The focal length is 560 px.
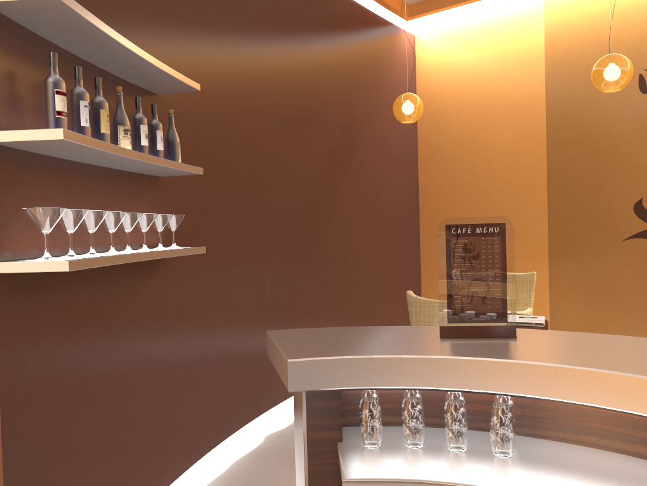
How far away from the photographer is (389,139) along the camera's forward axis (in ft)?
20.7

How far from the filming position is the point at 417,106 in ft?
17.5

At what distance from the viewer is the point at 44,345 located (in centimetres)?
208

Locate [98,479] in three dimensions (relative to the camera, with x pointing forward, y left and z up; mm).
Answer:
(2437, 977, -1029)

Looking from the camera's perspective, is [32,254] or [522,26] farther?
[522,26]

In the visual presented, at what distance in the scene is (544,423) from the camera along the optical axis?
1727 millimetres

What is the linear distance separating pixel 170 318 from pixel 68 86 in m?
1.37

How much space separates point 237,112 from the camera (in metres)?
3.98

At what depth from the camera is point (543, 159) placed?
5974 mm

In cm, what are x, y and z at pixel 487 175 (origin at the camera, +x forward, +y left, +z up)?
(635, -186, 76)

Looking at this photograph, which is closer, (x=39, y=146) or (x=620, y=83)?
(x=39, y=146)

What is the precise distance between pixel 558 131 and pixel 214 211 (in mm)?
3988

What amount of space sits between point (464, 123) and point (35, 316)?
546 centimetres

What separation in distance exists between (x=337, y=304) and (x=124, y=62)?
3.39m

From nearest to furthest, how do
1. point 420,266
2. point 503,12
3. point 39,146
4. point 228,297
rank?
point 39,146
point 228,297
point 503,12
point 420,266

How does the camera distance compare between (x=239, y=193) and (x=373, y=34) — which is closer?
(x=239, y=193)

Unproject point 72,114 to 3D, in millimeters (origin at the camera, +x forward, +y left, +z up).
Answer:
(2091, 935, 480)

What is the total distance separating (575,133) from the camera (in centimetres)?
577

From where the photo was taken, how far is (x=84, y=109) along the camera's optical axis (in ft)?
6.89

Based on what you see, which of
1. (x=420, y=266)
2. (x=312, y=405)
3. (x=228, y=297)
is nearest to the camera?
(x=312, y=405)

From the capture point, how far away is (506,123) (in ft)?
20.3

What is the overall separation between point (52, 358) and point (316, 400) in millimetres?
1076

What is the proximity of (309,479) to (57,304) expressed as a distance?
3.88 feet
